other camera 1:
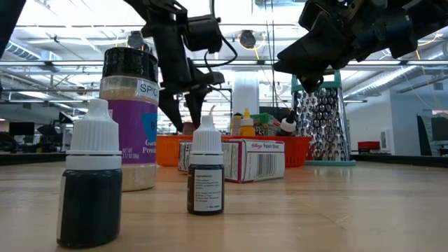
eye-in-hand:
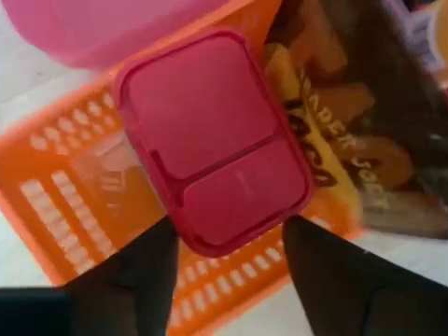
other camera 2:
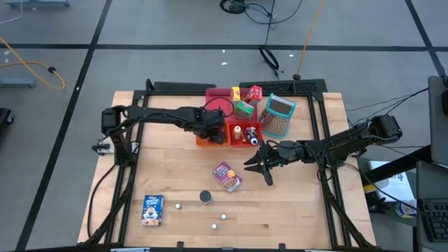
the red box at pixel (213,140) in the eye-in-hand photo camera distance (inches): 3.7
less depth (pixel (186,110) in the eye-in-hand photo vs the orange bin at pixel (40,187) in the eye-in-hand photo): pixel (186,110) in the eye-in-hand photo
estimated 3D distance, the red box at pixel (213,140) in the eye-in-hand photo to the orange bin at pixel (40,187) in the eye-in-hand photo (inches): 3.6
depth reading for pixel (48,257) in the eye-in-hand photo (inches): 4.4
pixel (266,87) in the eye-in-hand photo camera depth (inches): 3.9
